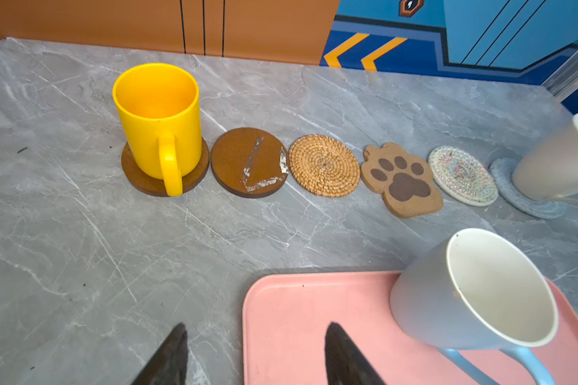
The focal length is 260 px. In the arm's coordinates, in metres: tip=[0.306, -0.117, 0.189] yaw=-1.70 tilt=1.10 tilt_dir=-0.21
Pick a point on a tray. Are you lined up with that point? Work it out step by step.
Tray: at (291, 305)
Where the gripper would land if lowered vertically: (224, 372)
Offset right in the picture ≈ 0.066 m
Offset up in the picture ≈ 0.054 m
Picture right, in the arm's axes = (cos(yaw), sin(yaw)) = (cos(-1.70), sin(-1.70)) = (-0.129, -0.992)
Picture up, in the arm's axes = (-sin(yaw), cos(yaw)) = (0.992, -0.129)
Move = offset right × picture right + offset up × picture up = 0.066 × (-0.129, -0.992) + 0.054 × (0.992, -0.129) = (0.045, -0.072) m
Target = tip + move = (0.306, -0.117) + (0.045, -0.072) = (0.351, -0.189) m
Length of the move = √(0.045² + (-0.072)²) = 0.085 m
Lined up (within 0.02 m)? 0.085 ≥ 0.02, so no
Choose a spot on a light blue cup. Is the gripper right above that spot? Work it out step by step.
Light blue cup: at (503, 298)
Where the gripper would land if lowered vertically: (224, 372)
Offset right in the picture ≈ 0.235 m
Offset up in the picture ≈ 0.045 m
Picture right, in the arm's axes = (cos(yaw), sin(yaw)) = (cos(-1.70), sin(-1.70)) = (-0.129, -0.992)
Picture up, in the arm's axes = (-sin(yaw), cos(yaw)) = (0.992, -0.129)
Move = offset right × picture right + offset up × picture up = 0.235 × (-0.129, -0.992) + 0.045 × (0.992, -0.129) = (0.014, -0.239) m
Target = tip + move = (0.306, -0.117) + (0.014, -0.239) = (0.320, -0.356) m
Length of the move = √(0.014² + (-0.239)²) = 0.239 m
Lined up (within 0.02 m)? 0.239 ≥ 0.02, so no
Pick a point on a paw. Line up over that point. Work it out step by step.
Paw: at (397, 174)
Where the gripper would land if lowered vertically: (224, 372)
Offset right in the picture ≈ 0.239 m
Offset up in the picture ≈ 0.226 m
Picture right, in the arm's axes = (cos(yaw), sin(yaw)) = (cos(-1.70), sin(-1.70)) = (-0.129, -0.992)
Picture up, in the arm's axes = (-sin(yaw), cos(yaw)) = (0.992, -0.129)
Move = offset right × picture right + offset up × picture up = 0.239 × (-0.129, -0.992) + 0.226 × (0.992, -0.129) = (0.193, -0.266) m
Target = tip + move = (0.306, -0.117) + (0.193, -0.266) = (0.499, -0.383) m
Length of the move = √(0.193² + (-0.266)²) = 0.329 m
Lined up already (within 0.02 m)? 0.329 ≥ 0.02, so no
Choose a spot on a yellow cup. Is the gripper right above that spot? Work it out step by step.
Yellow cup: at (156, 91)
Where the gripper would land if lowered vertically: (224, 372)
Offset right in the picture ≈ -0.096 m
Offset up in the picture ≈ 0.243 m
Picture right, in the arm's axes = (cos(yaw), sin(yaw)) = (cos(-1.70), sin(-1.70)) = (-0.129, -0.992)
Picture up, in the arm's axes = (-sin(yaw), cos(yaw)) = (0.992, -0.129)
Move = offset right × picture right + offset up × picture up = -0.096 × (-0.129, -0.992) + 0.243 × (0.992, -0.129) = (0.253, 0.064) m
Target = tip + move = (0.306, -0.117) + (0.253, 0.064) = (0.559, -0.053) m
Length of the move = √(0.253² + 0.064²) = 0.261 m
Lined up (within 0.02 m)? 0.261 ≥ 0.02, so no
